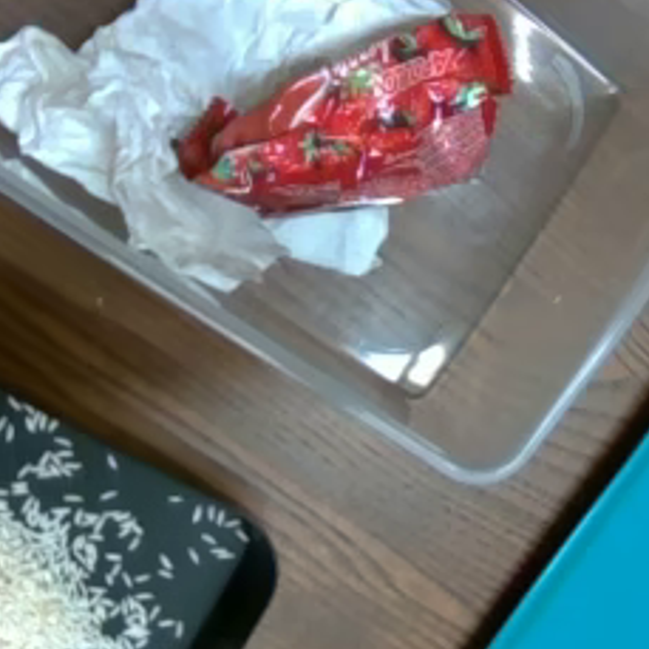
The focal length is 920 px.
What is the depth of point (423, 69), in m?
0.312
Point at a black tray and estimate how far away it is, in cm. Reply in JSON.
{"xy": [213, 593], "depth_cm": 36.8}
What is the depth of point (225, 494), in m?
0.368
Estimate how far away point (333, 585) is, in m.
0.384
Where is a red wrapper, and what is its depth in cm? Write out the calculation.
Position in the image: (372, 134)
Endpoints: (212, 186), (510, 78)
Apparent span = sqrt((510 - 212)^2 + (186 - 78)^2) = 317 px
Real span ≈ 11.2 cm
Depth = focal length * real span / apparent span = 920 * 11.2 / 317 = 32.5 cm
